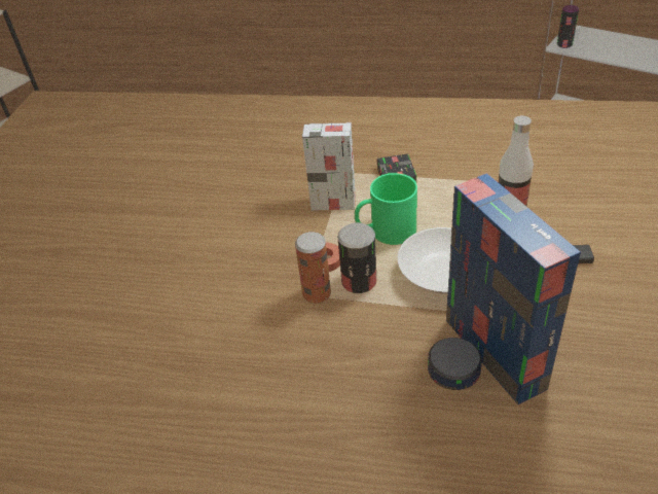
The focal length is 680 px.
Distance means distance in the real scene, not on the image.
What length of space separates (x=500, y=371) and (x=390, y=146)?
68.5cm

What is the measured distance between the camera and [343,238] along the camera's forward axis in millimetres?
1186

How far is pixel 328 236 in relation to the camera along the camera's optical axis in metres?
1.377

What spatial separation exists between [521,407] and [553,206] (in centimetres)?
49.7

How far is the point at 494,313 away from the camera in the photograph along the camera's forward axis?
3.345 feet

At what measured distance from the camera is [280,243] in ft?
4.505

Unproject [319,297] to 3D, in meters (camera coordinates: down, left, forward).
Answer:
(0.092, 0.018, 1.230)

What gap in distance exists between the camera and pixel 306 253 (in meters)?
1.155

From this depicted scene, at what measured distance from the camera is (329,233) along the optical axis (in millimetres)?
1383

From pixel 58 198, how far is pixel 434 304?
89.4 cm

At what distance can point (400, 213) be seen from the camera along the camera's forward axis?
1.289m

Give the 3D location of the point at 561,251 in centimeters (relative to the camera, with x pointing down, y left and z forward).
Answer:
(0.6, -29.7, 87.4)

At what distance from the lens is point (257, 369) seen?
1.144m

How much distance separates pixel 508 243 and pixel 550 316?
0.120 meters

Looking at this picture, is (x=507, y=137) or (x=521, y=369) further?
(x=507, y=137)

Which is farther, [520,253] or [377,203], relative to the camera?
[377,203]

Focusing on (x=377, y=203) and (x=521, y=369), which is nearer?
(x=521, y=369)
